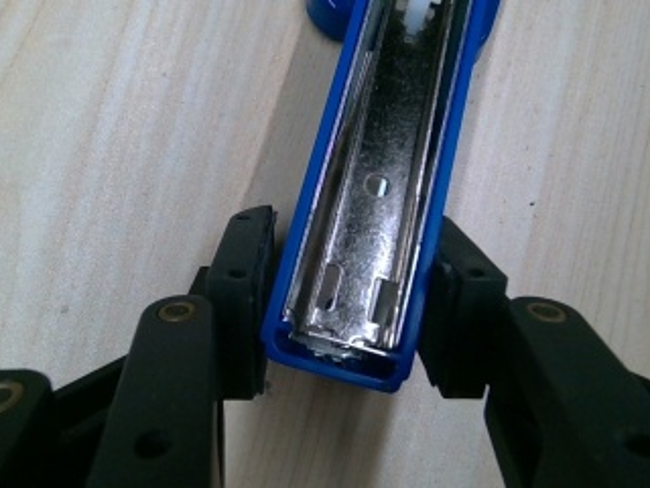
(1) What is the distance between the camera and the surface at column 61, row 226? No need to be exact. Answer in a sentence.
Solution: It's roughly 0.11 m from the lens.
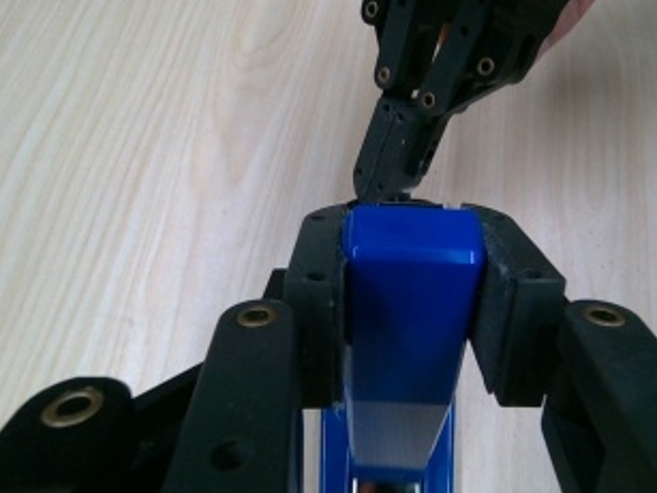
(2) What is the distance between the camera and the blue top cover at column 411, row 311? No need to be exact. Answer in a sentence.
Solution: It's roughly 0.08 m from the lens.
